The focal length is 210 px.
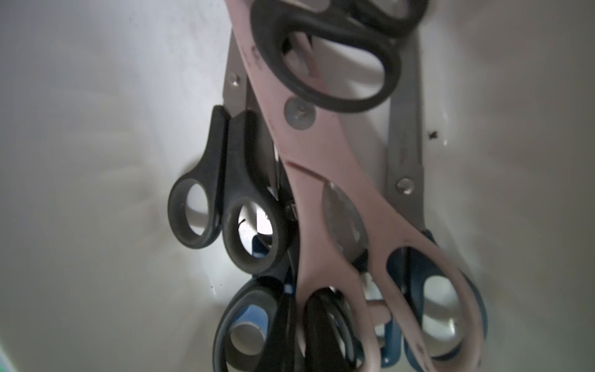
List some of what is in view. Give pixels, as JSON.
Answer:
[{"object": "pinkish-beige scissors", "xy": [322, 161]}]

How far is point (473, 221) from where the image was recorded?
0.302 ft

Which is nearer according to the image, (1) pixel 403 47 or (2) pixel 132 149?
(1) pixel 403 47

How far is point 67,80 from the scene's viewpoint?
9.5 centimetres

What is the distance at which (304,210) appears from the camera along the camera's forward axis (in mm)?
79

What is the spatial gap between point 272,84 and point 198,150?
50mm

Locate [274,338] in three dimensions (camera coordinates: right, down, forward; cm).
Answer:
(-0.7, 4.6, 6.8)

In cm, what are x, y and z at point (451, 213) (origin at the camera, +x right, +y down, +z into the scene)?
(6.9, 1.1, 9.2)

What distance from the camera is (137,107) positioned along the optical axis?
9.6 centimetres

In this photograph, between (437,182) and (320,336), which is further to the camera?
(437,182)

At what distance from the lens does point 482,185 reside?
0.288 ft

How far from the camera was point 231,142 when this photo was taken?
0.086 m

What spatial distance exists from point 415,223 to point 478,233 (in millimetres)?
36

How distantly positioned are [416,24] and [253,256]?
11.0 cm

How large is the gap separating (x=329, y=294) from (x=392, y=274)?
0.090 feet

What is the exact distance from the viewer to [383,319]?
0.087 meters

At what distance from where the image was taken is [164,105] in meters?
0.095
